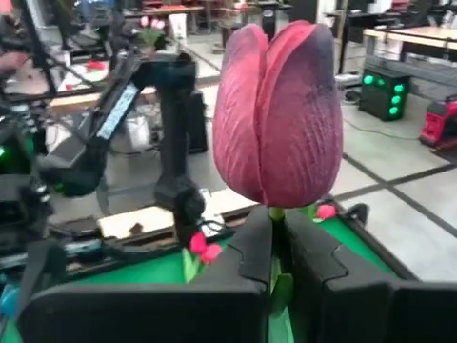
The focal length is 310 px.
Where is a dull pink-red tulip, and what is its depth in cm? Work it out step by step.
Position in the image: (275, 113)
Opposite edges: (213, 114), (341, 114)
Size in pixels = 341 - 213 = 128 px
Real size ≈ 3.6 cm
Distance from the camera = focal length * real size / size in pixels = 310 * 3.6 / 128 = 8.7 cm
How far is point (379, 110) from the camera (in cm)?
343.1
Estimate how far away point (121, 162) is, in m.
2.61
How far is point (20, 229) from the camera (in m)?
0.32
